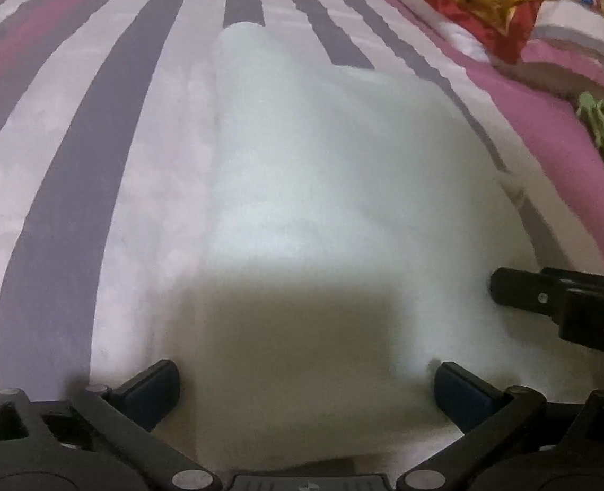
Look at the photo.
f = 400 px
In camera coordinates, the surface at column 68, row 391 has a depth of 12 cm.
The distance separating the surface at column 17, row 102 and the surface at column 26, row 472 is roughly 28 cm.
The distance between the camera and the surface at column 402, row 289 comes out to 16 cm.
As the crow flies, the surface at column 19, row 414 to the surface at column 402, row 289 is 15 cm.
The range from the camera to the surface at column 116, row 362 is 14 cm.
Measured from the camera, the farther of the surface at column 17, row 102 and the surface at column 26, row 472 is the surface at column 17, row 102.
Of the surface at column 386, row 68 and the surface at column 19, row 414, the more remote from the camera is the surface at column 386, row 68.
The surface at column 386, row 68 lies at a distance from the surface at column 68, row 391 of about 41 cm.
